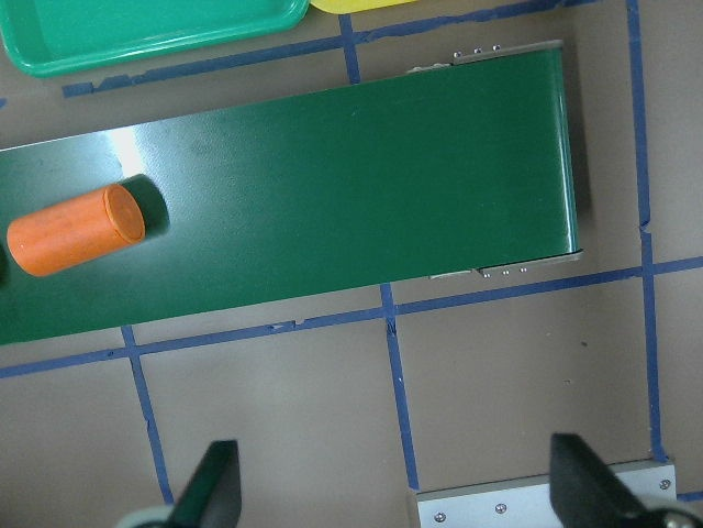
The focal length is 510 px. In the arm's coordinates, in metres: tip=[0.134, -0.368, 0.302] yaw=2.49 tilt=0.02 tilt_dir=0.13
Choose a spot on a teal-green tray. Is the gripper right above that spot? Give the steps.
Teal-green tray: pixel (55, 37)
Spot straight below the gripper: (373, 284)
Offset right in the image ~ -0.263 m
Offset up in the image ~ 0.219 m
Image right, in the arm's axes = (cos(yaw), sin(yaw)) = (cos(2.49), sin(2.49)) = (-0.795, 0.606)
Image up, in the arm's axes = (-sin(yaw), cos(yaw)) = (-0.606, -0.795)
Move = offset right * image right + offset up * image up = -0.263 * (-0.795, 0.606) + 0.219 * (-0.606, -0.795) = (0.076, -0.333) m
New position = tip + move = (0.134, -0.368) + (0.076, -0.333) = (0.210, -0.701) m
Distance to move = sqrt(0.076**2 + (-0.333)**2) = 0.342 m
Lined up (within 0.02 m)? 0.342 >= 0.02, so no
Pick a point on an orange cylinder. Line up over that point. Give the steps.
Orange cylinder: pixel (89, 226)
Spot straight below the gripper: (373, 284)
Offset right in the image ~ -0.201 m
Offset up in the image ~ 0.064 m
Image right, in the arm's axes = (cos(yaw), sin(yaw)) = (cos(2.49), sin(2.49)) = (-0.795, 0.606)
Image up, in the arm's axes = (-sin(yaw), cos(yaw)) = (-0.606, -0.795)
Move = offset right * image right + offset up * image up = -0.201 * (-0.795, 0.606) + 0.064 * (-0.606, -0.795) = (0.121, -0.173) m
New position = tip + move = (0.134, -0.368) + (0.121, -0.173) = (0.255, -0.541) m
Distance to move = sqrt(0.121**2 + (-0.173)**2) = 0.211 m
Lined up before the move (within 0.02 m)? 0.211 >= 0.02, so no
